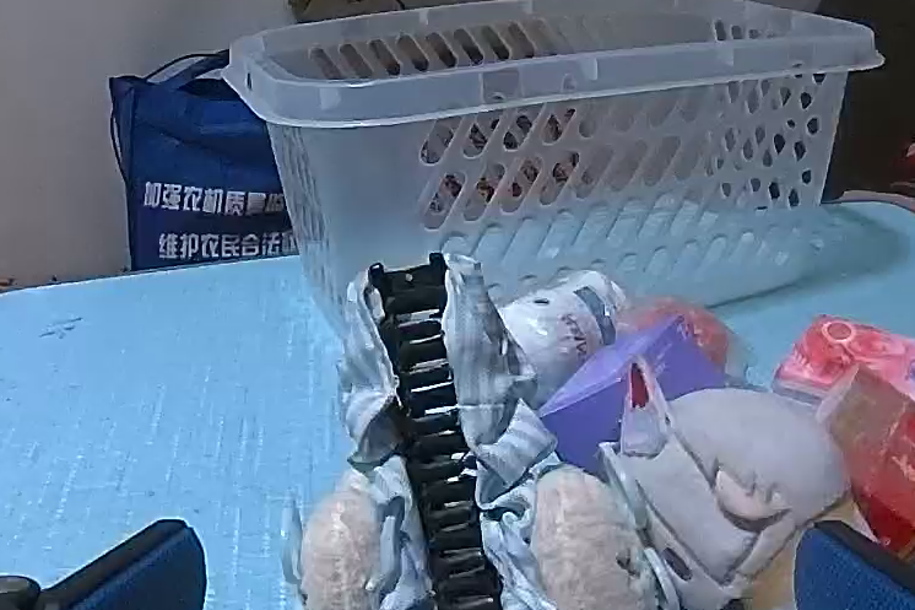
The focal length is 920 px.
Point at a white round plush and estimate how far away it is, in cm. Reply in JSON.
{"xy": [596, 577], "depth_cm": 21.3}
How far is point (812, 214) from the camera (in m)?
0.41
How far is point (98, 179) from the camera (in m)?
1.10
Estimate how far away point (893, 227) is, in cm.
51.7
